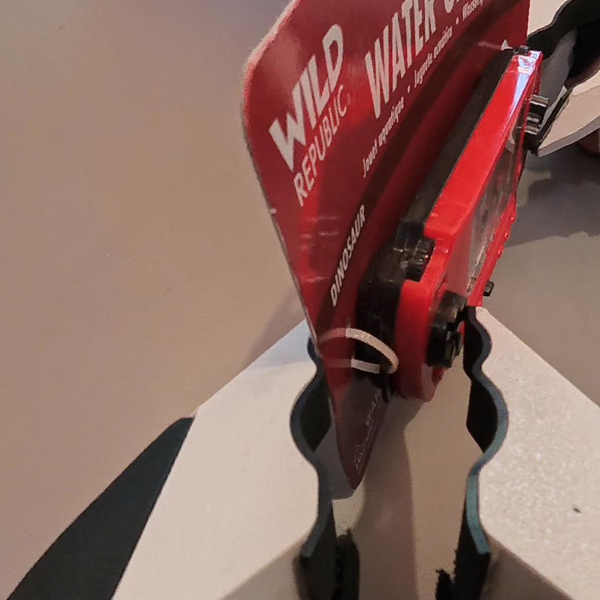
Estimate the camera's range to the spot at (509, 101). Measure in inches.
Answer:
6.5 in.
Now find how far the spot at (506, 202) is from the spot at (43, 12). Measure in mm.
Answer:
231 mm.
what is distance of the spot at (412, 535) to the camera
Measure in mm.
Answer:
169 mm.
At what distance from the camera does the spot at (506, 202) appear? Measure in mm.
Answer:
190 mm.
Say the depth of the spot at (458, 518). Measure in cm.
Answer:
17.5 cm.
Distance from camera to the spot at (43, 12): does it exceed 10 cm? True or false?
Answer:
True.
